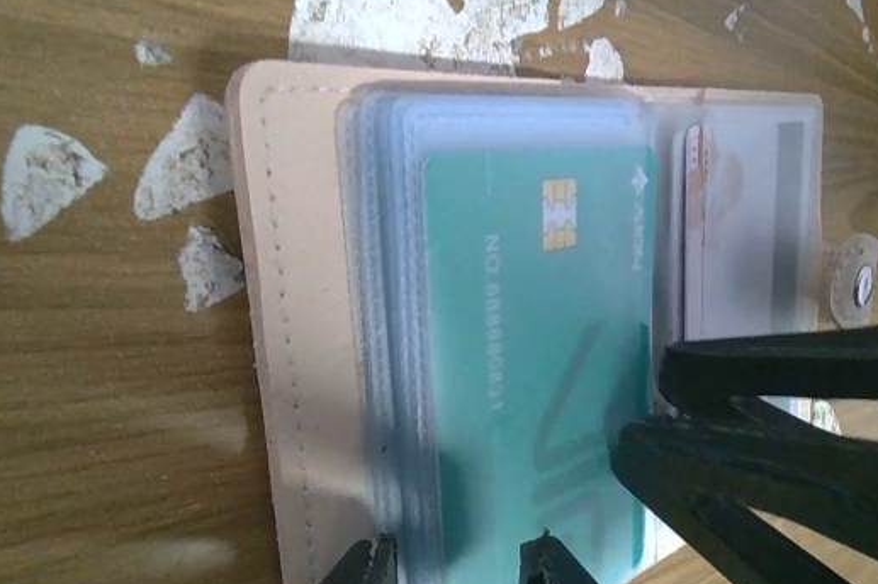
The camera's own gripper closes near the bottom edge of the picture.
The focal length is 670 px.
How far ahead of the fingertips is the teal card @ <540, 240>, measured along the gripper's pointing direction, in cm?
2.8 cm
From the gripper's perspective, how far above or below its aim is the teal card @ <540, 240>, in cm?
4.2 cm up
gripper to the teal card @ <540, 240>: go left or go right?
right
